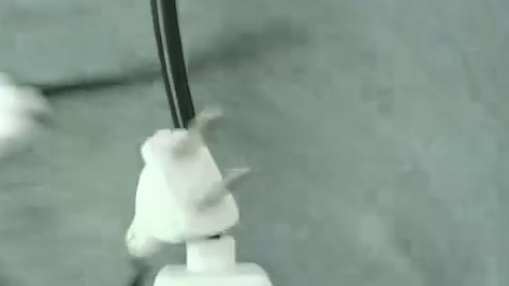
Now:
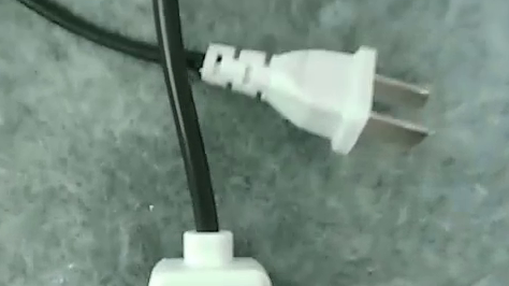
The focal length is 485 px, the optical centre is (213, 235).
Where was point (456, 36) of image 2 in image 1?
out of view
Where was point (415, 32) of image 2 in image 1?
out of view
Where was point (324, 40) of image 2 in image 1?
out of view
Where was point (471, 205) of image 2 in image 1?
out of view
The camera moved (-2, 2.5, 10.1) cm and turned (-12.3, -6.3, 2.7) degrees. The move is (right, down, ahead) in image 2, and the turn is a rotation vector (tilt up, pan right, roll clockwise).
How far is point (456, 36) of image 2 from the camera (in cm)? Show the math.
In image 1: out of view, so can't triangulate
Depth: about 11.4 cm
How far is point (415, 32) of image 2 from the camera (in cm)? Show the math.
In image 1: out of view, so can't triangulate
Depth: about 11.4 cm
